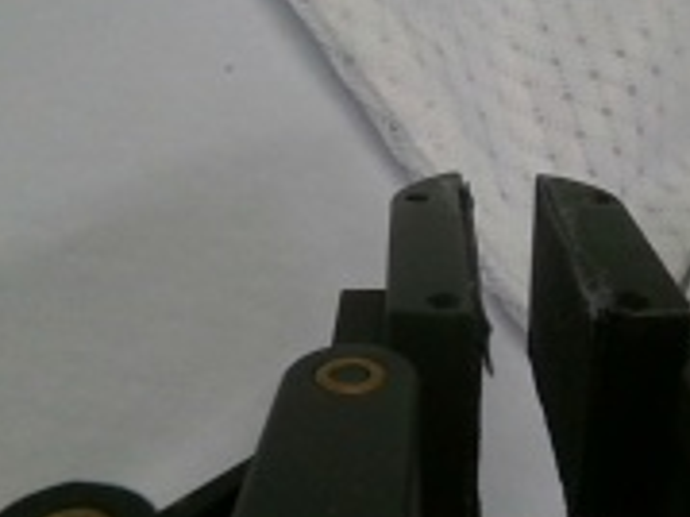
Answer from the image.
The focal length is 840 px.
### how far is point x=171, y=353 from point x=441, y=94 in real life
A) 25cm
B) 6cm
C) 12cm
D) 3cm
B) 6cm

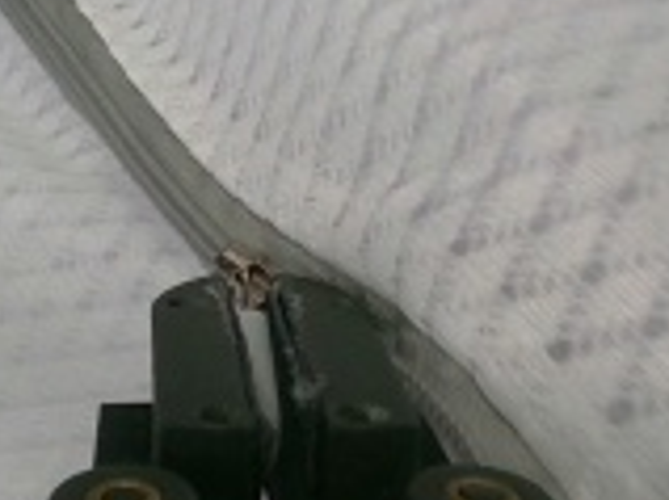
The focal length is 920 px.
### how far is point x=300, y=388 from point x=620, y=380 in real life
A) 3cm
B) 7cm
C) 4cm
C) 4cm

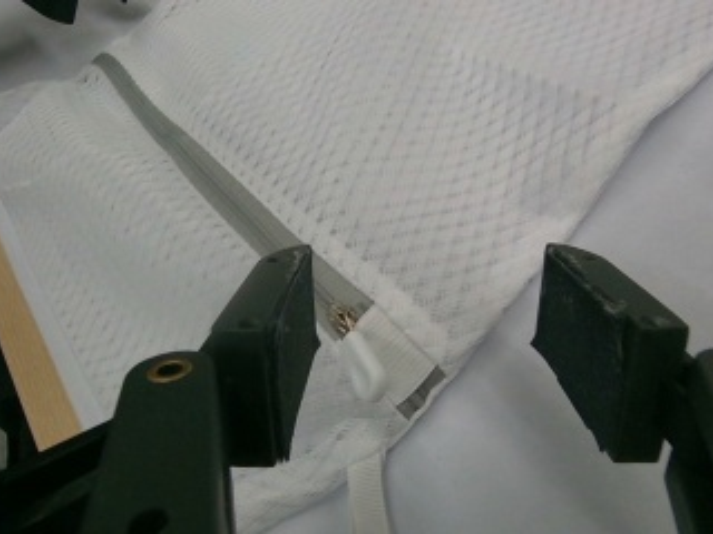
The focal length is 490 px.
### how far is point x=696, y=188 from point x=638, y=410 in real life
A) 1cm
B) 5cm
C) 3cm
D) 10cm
D) 10cm

